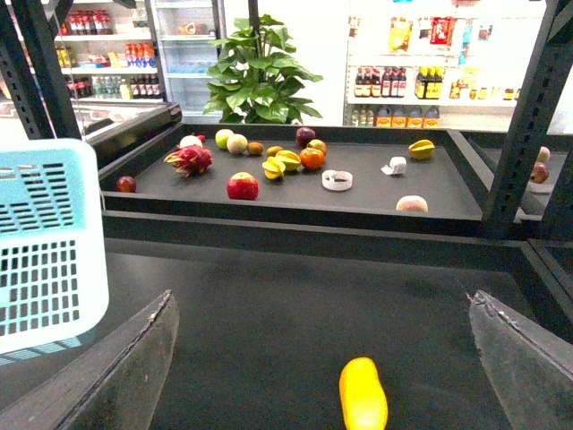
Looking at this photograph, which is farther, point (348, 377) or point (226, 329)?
point (226, 329)

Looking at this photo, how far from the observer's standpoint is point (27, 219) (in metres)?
0.535

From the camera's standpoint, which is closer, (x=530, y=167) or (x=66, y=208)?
(x=66, y=208)

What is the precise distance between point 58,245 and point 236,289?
1.099ft

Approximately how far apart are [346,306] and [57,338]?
484 mm

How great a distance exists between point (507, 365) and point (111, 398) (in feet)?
0.293

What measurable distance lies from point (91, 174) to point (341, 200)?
0.752m

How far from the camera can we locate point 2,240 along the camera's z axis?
540 mm

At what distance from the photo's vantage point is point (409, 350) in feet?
1.998

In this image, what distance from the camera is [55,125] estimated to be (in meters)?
0.896

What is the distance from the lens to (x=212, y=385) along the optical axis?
22.13 inches

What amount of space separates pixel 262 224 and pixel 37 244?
0.452 metres

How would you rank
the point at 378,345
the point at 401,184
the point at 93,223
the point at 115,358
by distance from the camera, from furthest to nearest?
1. the point at 401,184
2. the point at 378,345
3. the point at 93,223
4. the point at 115,358

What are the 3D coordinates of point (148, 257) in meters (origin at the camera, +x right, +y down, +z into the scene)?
(-0.329, 0.090, 0.841)

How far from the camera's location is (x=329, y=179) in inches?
46.22

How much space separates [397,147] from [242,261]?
3.101ft

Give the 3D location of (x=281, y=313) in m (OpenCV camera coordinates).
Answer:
(-0.011, 0.181, 0.689)

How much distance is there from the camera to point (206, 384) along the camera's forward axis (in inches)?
22.13

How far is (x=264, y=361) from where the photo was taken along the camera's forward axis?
1.962ft

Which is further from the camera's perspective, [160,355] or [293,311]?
[293,311]

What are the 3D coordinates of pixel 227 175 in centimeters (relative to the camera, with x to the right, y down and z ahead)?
(-21.3, -15.8, 127.8)

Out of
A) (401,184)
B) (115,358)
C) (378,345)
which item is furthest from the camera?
(401,184)

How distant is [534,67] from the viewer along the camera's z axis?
2.023 feet
